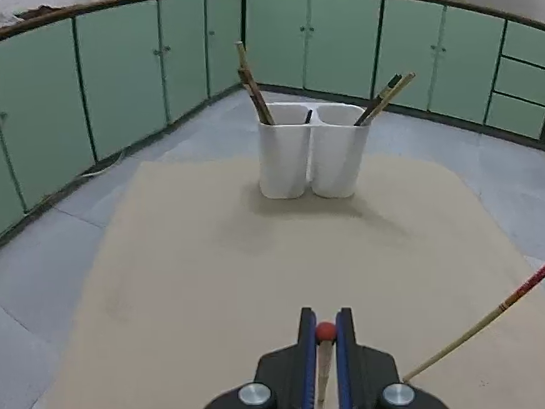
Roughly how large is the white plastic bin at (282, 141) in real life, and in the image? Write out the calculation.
Real span ≈ 13.7 cm
Opposite edges: (285, 102), (285, 198)
Apparent span = 198 − 102 = 96 px
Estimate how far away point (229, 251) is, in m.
0.459
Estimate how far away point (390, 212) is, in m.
0.552
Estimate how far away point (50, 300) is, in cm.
95.5
